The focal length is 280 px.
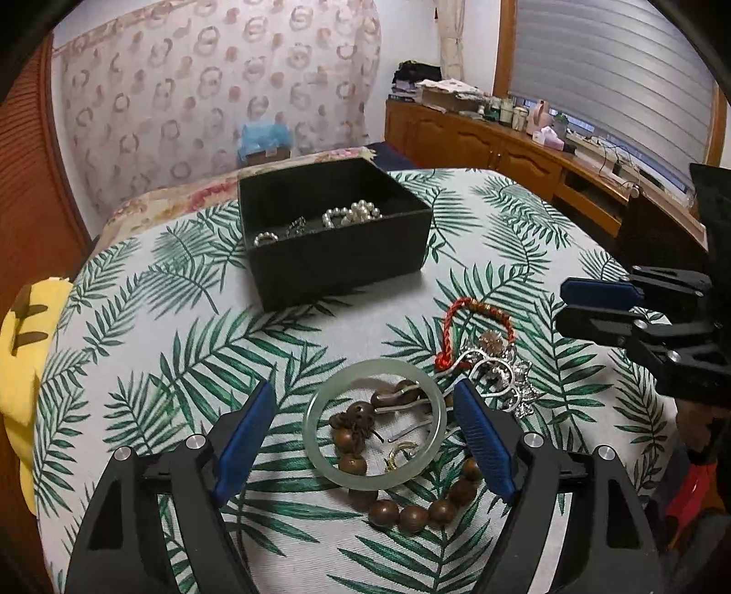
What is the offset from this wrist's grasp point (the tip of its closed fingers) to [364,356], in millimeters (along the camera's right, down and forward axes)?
(0, -7, 40)

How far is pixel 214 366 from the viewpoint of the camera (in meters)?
0.160

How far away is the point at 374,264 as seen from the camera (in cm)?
19.9

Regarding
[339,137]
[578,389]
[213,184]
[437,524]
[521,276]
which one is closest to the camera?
[437,524]

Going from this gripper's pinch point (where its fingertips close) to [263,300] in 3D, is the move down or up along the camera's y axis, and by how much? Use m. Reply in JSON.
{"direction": "up", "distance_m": 0.042}

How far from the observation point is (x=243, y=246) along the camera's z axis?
24.6 centimetres

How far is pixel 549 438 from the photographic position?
13.1cm

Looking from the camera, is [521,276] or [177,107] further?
[177,107]

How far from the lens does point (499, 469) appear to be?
0.066 metres

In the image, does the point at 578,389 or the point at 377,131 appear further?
the point at 377,131

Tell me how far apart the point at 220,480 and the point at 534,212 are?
436 mm

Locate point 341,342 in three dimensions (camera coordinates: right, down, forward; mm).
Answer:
(-15, 20, 178)

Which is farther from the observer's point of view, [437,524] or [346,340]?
[346,340]

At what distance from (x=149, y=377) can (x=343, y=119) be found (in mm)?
2200

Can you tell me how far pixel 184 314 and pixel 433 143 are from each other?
1904mm

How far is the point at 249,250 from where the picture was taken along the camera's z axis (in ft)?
0.488

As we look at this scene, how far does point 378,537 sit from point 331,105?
2255mm

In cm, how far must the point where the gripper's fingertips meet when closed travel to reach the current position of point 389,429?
3.3

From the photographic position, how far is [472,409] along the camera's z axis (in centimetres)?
9.6

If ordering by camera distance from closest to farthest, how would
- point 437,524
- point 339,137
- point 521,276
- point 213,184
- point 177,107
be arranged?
point 437,524, point 521,276, point 213,184, point 177,107, point 339,137

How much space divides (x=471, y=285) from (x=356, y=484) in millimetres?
174

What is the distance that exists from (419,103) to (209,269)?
80.34 inches

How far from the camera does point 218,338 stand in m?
0.175

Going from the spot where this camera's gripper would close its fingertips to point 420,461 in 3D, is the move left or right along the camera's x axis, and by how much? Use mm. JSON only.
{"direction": "right", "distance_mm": 24}

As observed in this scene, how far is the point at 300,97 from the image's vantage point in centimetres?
153.5

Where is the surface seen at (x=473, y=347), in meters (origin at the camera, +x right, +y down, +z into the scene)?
(0.071, 0.024, 0.174)

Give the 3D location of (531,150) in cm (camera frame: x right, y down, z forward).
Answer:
(80.3, -77.9, 101.9)
